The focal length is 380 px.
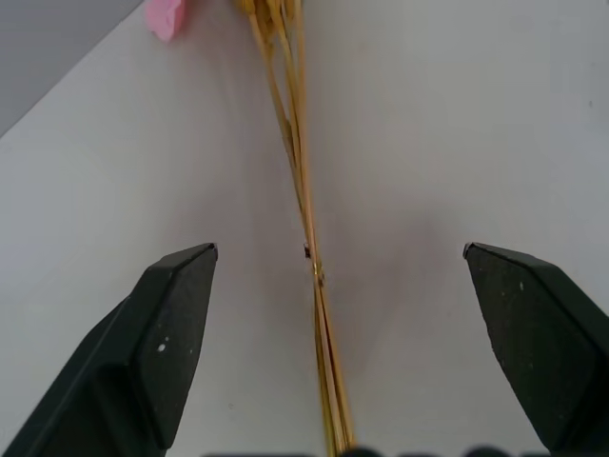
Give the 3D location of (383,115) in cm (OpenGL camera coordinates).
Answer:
(2.7, 3.9, -12.6)

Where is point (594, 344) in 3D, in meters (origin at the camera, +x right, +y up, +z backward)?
(0.046, -0.018, -0.060)

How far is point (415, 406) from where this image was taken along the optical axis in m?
0.11

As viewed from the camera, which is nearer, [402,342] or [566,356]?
[566,356]

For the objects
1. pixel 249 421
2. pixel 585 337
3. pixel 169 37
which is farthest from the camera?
pixel 169 37

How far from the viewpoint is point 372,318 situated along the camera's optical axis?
0.12 metres

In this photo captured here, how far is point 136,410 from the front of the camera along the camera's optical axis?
2.45 inches

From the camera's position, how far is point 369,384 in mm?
117

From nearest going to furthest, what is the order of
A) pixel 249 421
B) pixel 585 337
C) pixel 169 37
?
pixel 585 337 → pixel 249 421 → pixel 169 37

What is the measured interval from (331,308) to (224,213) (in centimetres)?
4.7

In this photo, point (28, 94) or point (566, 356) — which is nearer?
point (566, 356)

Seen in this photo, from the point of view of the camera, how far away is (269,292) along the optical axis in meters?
0.12

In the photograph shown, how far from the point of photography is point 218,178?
129 millimetres

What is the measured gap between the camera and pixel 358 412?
11.7cm

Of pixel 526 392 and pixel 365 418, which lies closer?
pixel 526 392

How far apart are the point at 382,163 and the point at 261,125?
0.04 meters

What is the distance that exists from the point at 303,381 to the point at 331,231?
0.158 feet

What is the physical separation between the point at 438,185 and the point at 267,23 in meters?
0.08

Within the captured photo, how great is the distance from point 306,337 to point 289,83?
8.3cm

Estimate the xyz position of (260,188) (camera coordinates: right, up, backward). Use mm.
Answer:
(-15, 14, -126)

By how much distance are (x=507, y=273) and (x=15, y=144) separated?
0.17 meters

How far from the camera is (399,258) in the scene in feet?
0.39

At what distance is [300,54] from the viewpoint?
12.4 centimetres
